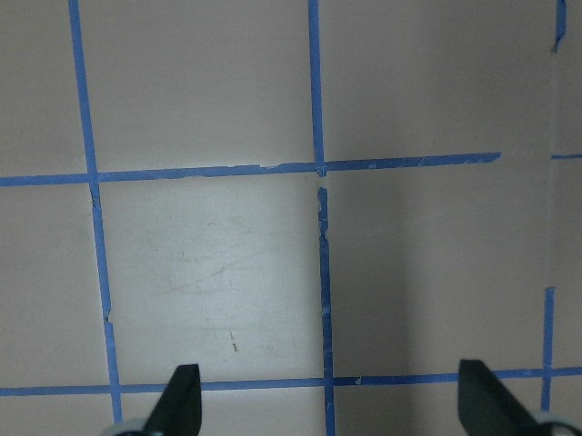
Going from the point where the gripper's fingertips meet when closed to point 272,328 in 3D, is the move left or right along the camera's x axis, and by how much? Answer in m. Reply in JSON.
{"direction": "left", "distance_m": 0.036}

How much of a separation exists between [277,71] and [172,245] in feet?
0.700

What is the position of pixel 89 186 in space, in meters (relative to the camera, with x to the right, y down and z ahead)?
(-0.216, -0.035, 0.446)

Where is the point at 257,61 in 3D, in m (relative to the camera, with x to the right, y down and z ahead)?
(-0.036, -0.160, 0.425)

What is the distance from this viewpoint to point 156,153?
17.32 inches

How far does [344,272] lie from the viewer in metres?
0.453

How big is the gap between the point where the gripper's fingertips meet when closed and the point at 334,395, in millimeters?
344

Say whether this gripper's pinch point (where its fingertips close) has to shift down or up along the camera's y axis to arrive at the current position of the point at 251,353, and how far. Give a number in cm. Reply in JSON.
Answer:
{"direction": "down", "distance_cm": 9.1}

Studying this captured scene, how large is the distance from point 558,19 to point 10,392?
2.333 ft

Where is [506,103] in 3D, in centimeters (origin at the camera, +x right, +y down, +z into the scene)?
(21.6, -11.8, 42.6)

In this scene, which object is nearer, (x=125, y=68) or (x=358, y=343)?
(x=125, y=68)

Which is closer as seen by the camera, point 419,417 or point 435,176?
point 435,176

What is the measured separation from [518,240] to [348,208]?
0.600 feet

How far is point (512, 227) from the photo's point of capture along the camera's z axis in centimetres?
44.4

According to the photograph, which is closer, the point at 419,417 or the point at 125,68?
the point at 125,68

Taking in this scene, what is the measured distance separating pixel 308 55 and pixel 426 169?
16.7 centimetres

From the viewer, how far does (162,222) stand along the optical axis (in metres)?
0.450

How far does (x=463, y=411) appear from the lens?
0.464 feet

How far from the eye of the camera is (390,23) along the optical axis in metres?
0.418

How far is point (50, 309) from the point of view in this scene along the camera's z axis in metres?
0.465

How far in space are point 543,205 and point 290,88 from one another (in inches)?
11.40

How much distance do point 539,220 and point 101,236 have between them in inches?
18.32

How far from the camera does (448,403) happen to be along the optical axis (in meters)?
0.472

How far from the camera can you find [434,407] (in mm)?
473

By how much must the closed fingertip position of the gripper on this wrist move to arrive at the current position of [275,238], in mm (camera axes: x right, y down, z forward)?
(-31, -37, 290)
